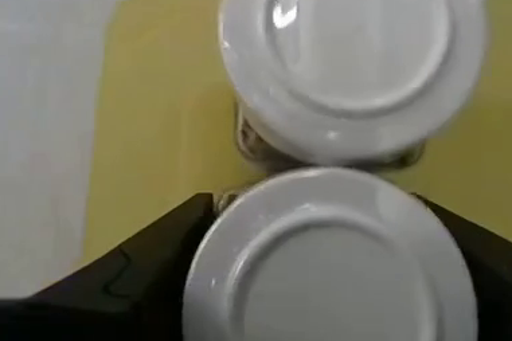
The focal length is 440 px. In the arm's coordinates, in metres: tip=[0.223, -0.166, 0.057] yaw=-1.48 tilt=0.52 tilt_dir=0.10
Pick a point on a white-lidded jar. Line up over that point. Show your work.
White-lidded jar: pixel (327, 289)
Spot straight below the gripper: (309, 215)
Offset right in the picture ≈ -0.001 m
Offset up in the picture ≈ -0.011 m
Picture right, in the arm's axes = (cos(yaw), sin(yaw)) = (cos(-1.48), sin(-1.48)) = (0.091, -0.996)
Picture up, in the arm's axes = (-sin(yaw), cos(yaw)) = (0.996, 0.091)
Move = offset right × picture right + offset up × picture up = -0.001 × (0.091, -0.996) + (-0.011) × (0.996, 0.091) = (-0.011, 0.000) m
New position = tip + move = (0.223, -0.166) + (-0.011, 0.000) = (0.212, -0.166) m
Length of the move = √((-0.011)² + 0.000²) = 0.011 m
Lined up already (within 0.02 m)? 0.011 < 0.02, so yes
